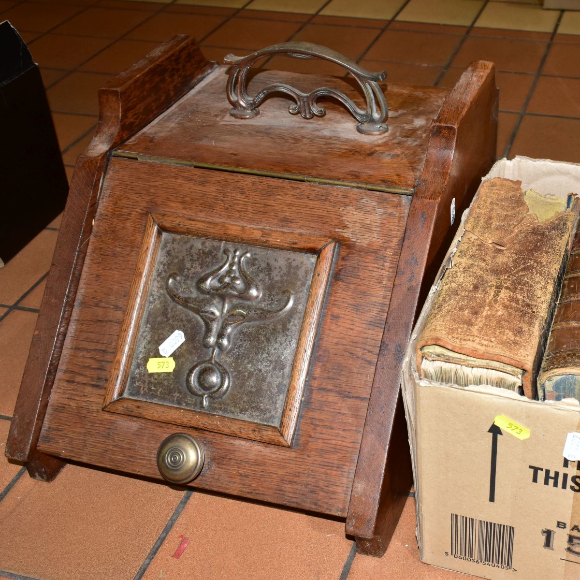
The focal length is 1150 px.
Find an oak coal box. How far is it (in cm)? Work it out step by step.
Pixel: (250, 280)
Edges: (135, 471), (372, 75)
Apparent size = √((372 − 135)² + (471 − 75)²) = 462 px
Real size ≈ 42.6 cm
Depth = focal length × real size ÷ apparent size = 1150 × 42.6 ÷ 462 = 106.0 cm
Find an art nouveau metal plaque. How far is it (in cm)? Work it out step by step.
Pixel: (221, 333)
Edges: (140, 415), (326, 244)
Apparent size = √((326 − 140)² + (415 − 244)²) = 253 px
Real size ≈ 23.0 cm
Depth = focal length × real size ÷ apparent size = 1150 × 23.0 ÷ 253 = 104.5 cm
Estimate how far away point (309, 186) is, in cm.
106.7
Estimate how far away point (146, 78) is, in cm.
116.2
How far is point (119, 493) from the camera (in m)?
1.141
